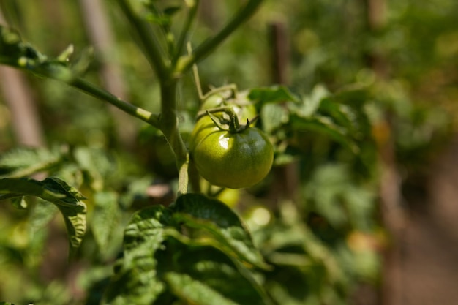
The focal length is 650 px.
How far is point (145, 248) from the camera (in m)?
0.399
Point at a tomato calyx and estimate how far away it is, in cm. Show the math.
Position in the image: (228, 121)
Opposite edges: (207, 114), (248, 127)
Apparent size = √((248 − 207)² + (127 − 114)²) = 43 px
Physical size ≈ 2.7 cm
Distance from the camera = focal length × physical size / apparent size = 650 × 2.7 / 43 = 40.8 cm
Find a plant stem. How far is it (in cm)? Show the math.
Position in the image: (174, 132)
Opposite edges: (162, 79), (184, 193)
Apparent size = √((184 − 162)² + (193 − 79)²) = 116 px
Physical size ≈ 7.1 cm
Distance from the camera = focal length × physical size / apparent size = 650 × 7.1 / 116 = 39.8 cm
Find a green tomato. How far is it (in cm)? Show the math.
Position in the image: (230, 154)
Opposite edges: (190, 142), (271, 167)
Apparent size = √((271 − 190)² + (167 − 142)²) = 85 px
Physical size ≈ 5.1 cm
Distance from the camera = focal length × physical size / apparent size = 650 × 5.1 / 85 = 39.0 cm
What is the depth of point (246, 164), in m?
0.390
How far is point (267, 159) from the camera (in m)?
0.398
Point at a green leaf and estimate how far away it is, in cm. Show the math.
Position in the image: (218, 227)
Opposite edges: (179, 197), (268, 265)
Apparent size = √((268 − 179)² + (265 − 197)²) = 112 px
Physical size ≈ 6.8 cm
Distance from the camera = focal length × physical size / apparent size = 650 × 6.8 / 112 = 39.5 cm
